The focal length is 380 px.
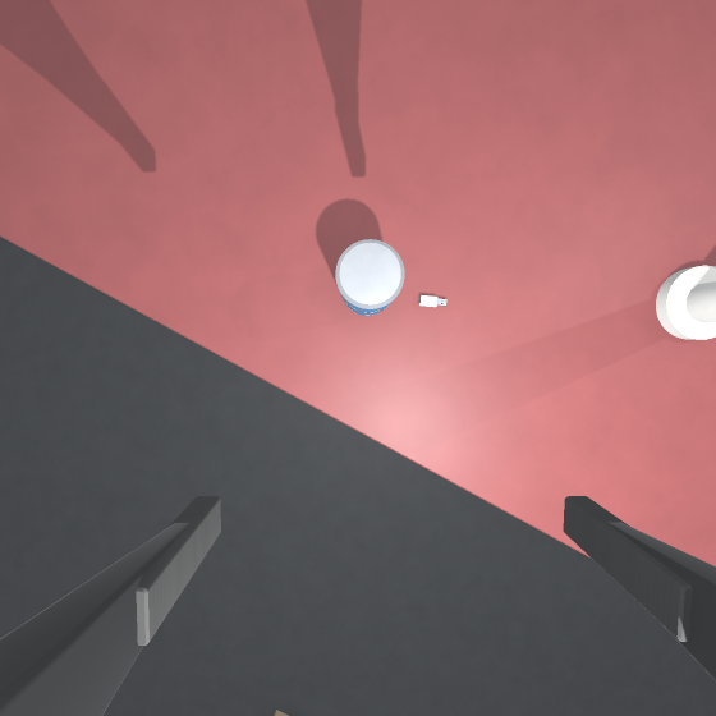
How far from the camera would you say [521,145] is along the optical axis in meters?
0.47

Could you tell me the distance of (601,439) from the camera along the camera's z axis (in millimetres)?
490

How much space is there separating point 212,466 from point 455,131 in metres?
1.18

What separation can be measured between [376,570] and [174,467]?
75.7cm

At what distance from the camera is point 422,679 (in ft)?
4.26

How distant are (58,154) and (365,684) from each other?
164.9 cm

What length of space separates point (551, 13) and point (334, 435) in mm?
1082

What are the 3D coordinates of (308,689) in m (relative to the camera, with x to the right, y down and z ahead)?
(-0.169, 1.136, 1.300)

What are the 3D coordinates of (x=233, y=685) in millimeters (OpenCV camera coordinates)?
(-427, 1123, 1300)

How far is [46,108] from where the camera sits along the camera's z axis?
467 mm

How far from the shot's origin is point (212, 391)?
48.83 inches

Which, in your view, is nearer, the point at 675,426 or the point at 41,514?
the point at 675,426

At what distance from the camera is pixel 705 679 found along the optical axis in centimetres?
129.6

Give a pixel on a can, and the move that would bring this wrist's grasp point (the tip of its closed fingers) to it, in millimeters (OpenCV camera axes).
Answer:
(370,276), offset (0, -126, 238)

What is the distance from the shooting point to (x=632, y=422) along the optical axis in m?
0.49

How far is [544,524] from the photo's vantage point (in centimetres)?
49.7

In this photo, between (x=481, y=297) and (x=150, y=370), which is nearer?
(x=481, y=297)

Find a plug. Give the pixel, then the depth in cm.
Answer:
(431, 301), 47.0 cm
